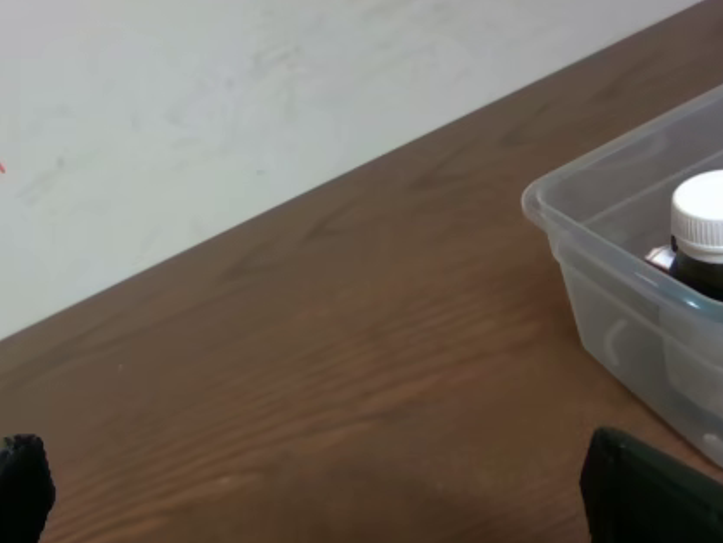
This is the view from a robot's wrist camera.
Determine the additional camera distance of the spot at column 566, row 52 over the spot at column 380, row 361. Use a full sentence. Along the optical axis, the spot at column 566, row 52 is offset behind the spot at column 380, row 361 by 27.7 cm.
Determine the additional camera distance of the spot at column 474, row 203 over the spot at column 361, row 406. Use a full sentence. Along the optical axis, the spot at column 474, row 203 is offset behind the spot at column 361, row 406 by 14.4 cm.
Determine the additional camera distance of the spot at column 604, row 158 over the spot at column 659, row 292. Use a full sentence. Along the optical axis, the spot at column 604, row 158 is offset behind the spot at column 659, row 292 by 7.6 cm.
